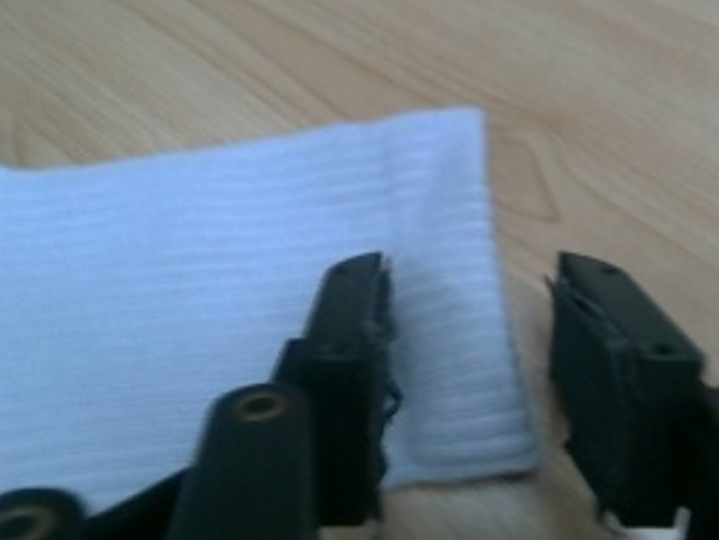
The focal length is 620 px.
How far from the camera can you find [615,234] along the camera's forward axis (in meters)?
0.12

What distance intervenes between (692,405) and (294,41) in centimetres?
11.9

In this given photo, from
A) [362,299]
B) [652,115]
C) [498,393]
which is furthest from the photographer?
[652,115]

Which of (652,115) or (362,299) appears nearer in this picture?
(362,299)

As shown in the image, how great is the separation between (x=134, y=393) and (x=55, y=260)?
35 millimetres

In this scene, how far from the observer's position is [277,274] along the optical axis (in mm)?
123

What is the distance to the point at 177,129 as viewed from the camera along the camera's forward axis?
141 millimetres

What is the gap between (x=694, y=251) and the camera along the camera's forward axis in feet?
0.38

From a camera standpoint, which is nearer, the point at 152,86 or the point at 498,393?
the point at 498,393

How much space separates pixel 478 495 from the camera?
102 millimetres

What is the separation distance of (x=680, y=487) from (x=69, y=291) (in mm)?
111

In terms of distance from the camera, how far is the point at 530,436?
105 millimetres

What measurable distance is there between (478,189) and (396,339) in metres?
0.04

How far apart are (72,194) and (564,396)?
0.354 feet

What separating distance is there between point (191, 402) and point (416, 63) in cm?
8.8

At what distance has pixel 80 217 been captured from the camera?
0.437 feet

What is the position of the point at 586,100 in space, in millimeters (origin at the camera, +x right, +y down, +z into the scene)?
(50, -37, 132)

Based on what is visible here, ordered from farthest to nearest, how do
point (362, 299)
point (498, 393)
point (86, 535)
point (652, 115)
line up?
point (652, 115) > point (498, 393) > point (362, 299) > point (86, 535)

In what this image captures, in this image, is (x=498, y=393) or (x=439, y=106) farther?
(x=439, y=106)

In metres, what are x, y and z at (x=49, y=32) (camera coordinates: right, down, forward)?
(-0.075, -0.058, 0.158)

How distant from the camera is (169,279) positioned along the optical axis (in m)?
0.12

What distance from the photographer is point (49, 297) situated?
0.414 feet

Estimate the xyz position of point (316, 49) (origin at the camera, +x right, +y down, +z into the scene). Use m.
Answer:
(-0.010, -0.052, 0.146)
